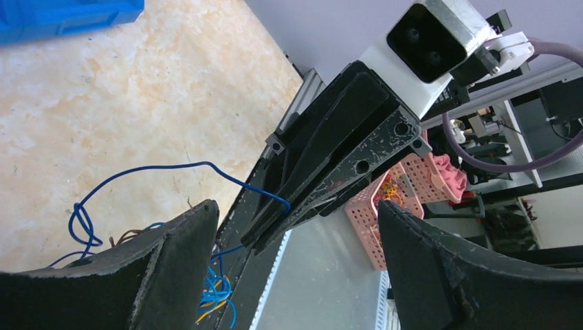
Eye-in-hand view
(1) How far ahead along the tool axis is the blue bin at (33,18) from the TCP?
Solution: approximately 0.224 m
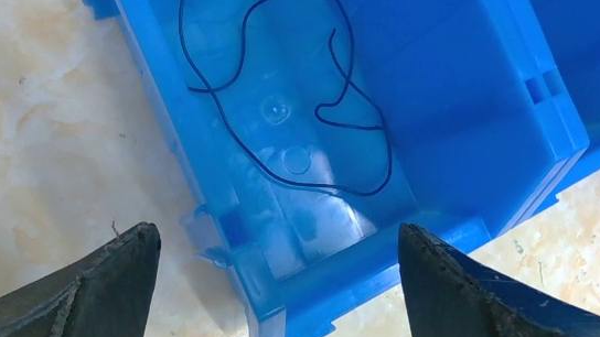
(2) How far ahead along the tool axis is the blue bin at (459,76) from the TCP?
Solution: approximately 0.102 m
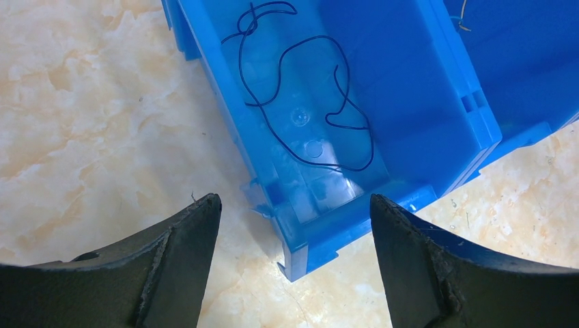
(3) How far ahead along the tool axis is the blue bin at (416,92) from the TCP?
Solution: approximately 0.102 m
